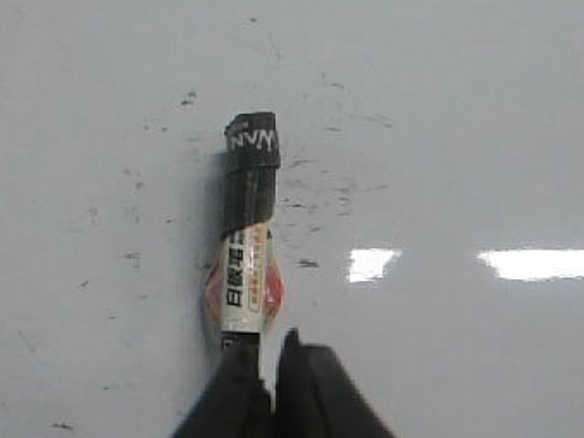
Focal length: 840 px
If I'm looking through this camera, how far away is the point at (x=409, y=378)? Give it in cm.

~33.1 centimetres

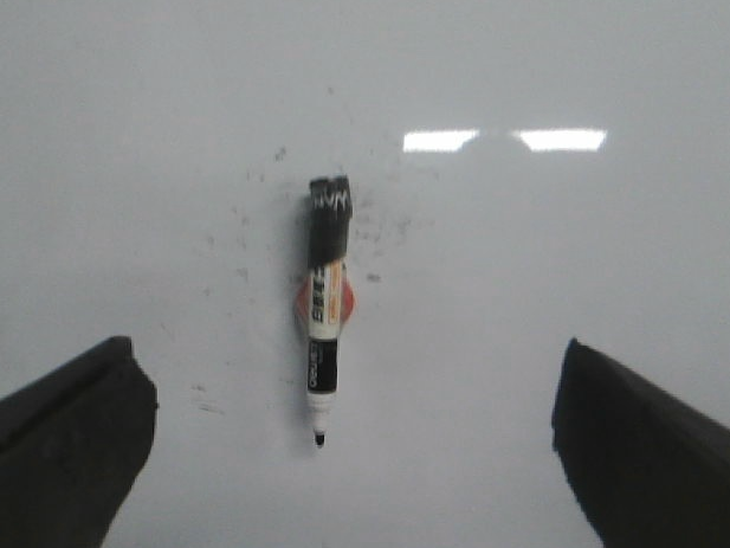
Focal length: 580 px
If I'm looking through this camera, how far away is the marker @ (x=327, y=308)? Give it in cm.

~28.5 centimetres

